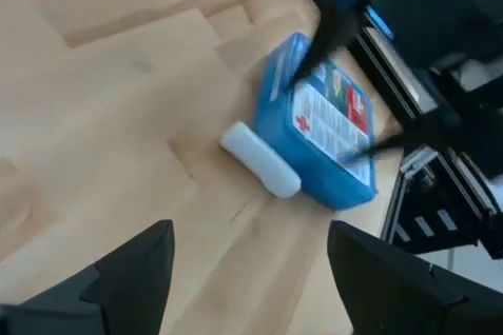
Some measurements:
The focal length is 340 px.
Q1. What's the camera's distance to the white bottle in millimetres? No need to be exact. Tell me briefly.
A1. Seen from the camera, the white bottle lies at a depth of 291 millimeters.

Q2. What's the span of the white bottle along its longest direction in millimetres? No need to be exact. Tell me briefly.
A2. Lengthwise, the white bottle comes in at around 82 millimeters.

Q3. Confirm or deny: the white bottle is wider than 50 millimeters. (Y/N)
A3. N

